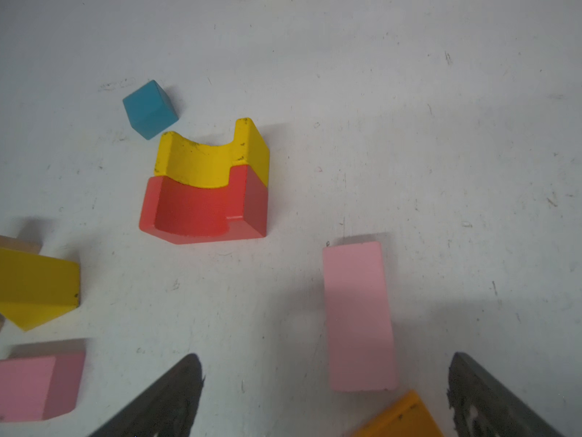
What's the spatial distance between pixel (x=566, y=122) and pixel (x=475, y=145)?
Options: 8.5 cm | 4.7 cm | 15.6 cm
4.7 cm
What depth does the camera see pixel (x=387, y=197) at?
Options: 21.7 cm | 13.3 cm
13.3 cm
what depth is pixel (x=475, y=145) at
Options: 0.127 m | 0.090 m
0.127 m
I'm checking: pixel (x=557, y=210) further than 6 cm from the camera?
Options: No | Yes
Yes
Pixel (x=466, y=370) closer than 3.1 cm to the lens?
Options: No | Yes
No
